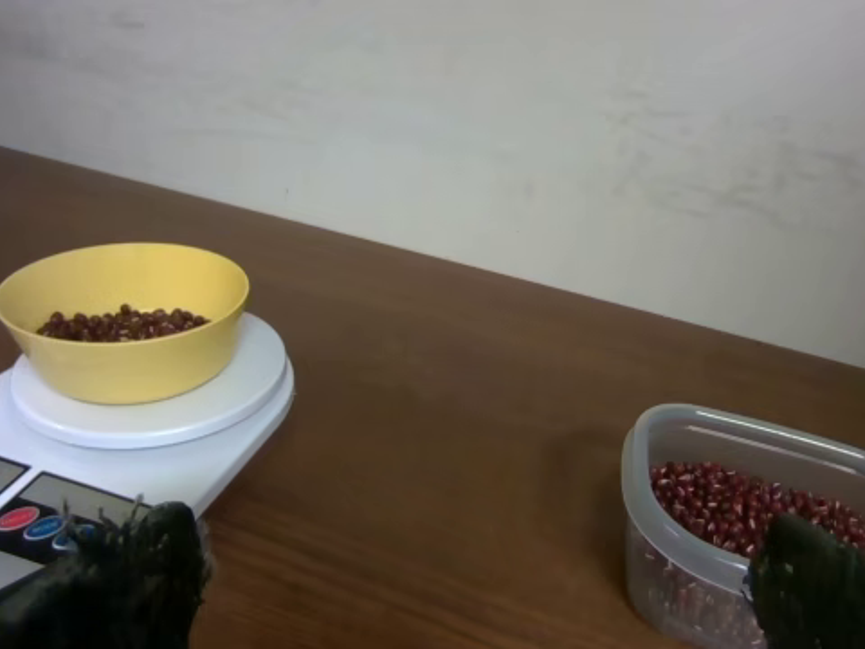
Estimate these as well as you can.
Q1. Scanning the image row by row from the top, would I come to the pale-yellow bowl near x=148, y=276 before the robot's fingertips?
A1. Yes.

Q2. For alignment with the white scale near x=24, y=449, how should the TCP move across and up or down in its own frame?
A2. The gripper should go 228 mm left and 104 mm down.

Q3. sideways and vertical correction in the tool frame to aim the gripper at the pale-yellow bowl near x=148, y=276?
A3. It's 214 mm left and 54 mm down.

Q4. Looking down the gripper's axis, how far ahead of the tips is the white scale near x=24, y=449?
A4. Approximately 160 mm.

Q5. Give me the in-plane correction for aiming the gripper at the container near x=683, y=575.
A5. It needs 84 mm right and 130 mm down.

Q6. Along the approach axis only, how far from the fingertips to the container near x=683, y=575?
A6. Approx. 110 mm.

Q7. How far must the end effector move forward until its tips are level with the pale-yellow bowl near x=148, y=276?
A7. The pale-yellow bowl near x=148, y=276 is 272 mm ahead.

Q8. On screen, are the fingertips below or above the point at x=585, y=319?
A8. The fingertips appear below the point at x=585, y=319 in the image.

